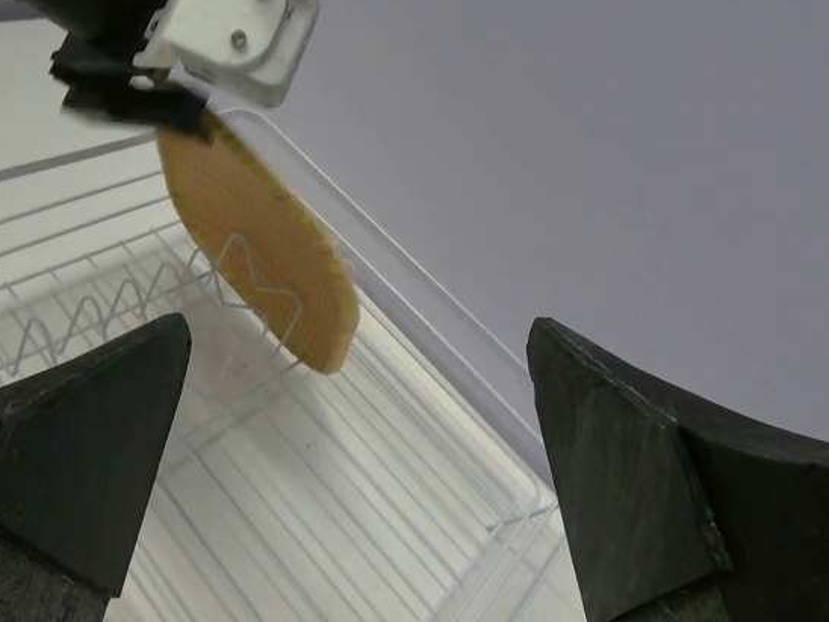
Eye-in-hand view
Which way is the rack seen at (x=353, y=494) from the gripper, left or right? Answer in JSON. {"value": "left"}
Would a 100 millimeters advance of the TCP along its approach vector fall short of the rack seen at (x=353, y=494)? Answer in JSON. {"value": false}
